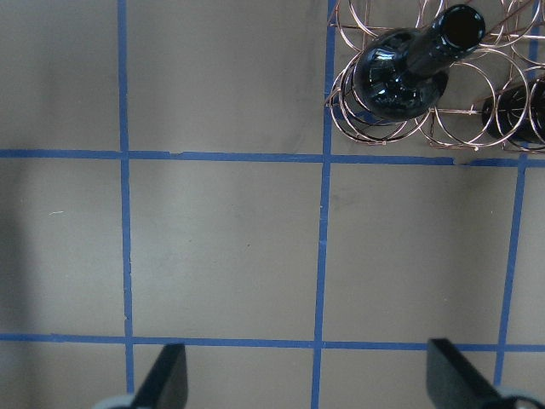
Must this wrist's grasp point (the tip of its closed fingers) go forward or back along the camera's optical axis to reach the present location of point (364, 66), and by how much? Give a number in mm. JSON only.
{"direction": "forward", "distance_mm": 147}

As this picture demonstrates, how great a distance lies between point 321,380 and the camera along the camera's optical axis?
0.516 meters

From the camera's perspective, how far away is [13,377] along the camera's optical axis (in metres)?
0.518

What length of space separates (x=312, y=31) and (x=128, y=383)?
19.71 inches

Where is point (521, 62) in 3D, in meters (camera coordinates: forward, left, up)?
(0.459, -0.286, 0.163)

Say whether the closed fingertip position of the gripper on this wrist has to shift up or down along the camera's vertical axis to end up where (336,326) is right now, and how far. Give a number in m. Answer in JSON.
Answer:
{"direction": "down", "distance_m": 0.100}

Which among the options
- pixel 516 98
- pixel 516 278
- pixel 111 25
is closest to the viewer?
pixel 516 98

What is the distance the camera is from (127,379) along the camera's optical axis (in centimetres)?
51.7

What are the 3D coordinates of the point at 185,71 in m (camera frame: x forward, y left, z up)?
(0.460, 0.108, 0.153)

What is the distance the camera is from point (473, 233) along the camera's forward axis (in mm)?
486

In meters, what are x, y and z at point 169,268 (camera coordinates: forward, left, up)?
(0.495, 0.135, -0.084)

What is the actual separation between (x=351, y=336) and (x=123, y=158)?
36.1cm

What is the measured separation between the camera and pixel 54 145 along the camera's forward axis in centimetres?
47.3

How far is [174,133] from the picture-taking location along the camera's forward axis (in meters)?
0.471

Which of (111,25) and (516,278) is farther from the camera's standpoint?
(516,278)

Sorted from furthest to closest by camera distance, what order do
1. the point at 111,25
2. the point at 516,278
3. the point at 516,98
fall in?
the point at 516,278 → the point at 111,25 → the point at 516,98

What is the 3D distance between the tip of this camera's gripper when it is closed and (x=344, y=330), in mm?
369

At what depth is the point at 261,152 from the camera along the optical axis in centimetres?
47.4

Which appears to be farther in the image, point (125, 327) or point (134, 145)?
point (125, 327)

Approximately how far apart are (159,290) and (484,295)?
41.2 cm

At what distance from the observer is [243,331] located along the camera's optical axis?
0.506 m

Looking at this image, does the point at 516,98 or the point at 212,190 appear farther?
the point at 212,190

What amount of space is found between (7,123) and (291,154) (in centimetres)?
34.4

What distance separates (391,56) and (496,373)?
0.452 m

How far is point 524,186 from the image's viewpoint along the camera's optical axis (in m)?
0.478

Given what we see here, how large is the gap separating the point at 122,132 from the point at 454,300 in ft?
1.512

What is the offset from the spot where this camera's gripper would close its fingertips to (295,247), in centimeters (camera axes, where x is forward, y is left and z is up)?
(33.0, -1.1, 0.3)
